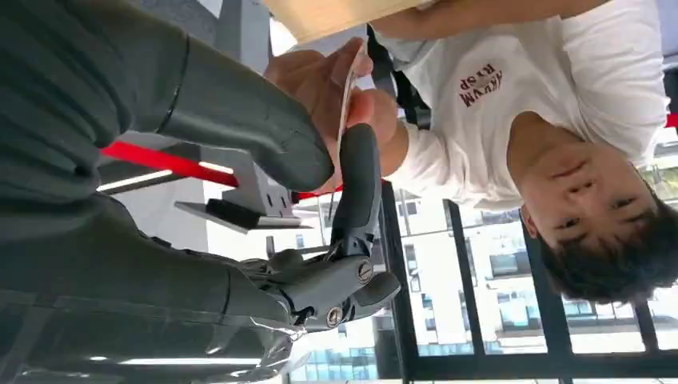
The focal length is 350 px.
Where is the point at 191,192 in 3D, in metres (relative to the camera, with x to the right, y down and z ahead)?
(-1.290, -0.020, 3.005)

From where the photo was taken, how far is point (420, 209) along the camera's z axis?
333.9cm

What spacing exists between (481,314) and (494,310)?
4.36 inches

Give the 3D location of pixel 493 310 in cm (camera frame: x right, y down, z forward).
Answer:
(134.4, 100.6, 299.9)

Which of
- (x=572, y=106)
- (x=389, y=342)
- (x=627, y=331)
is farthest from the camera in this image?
(x=389, y=342)

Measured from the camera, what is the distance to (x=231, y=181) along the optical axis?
3.991 ft

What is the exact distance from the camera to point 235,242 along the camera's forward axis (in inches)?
126.94

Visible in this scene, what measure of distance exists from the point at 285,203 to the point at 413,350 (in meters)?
2.499

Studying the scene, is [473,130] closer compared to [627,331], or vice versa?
[473,130]

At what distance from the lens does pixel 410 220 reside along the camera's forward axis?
336.2 cm

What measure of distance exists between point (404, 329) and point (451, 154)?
2.929 m

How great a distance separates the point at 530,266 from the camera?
114.47 inches

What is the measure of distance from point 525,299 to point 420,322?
0.929 meters

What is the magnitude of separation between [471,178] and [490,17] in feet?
0.890

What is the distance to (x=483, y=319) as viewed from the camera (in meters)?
3.017

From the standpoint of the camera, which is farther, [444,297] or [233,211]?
[444,297]

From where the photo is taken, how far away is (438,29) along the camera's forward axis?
0.562 meters

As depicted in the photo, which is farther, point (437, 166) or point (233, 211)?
point (233, 211)

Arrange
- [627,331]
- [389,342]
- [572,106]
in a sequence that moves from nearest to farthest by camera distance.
[572,106], [627,331], [389,342]

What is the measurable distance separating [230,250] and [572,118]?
9.895 ft

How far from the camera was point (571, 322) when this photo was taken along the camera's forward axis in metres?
2.749

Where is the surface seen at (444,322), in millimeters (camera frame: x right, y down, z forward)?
(949, 1157, 3130)

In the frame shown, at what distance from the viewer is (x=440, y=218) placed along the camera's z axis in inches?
128.36
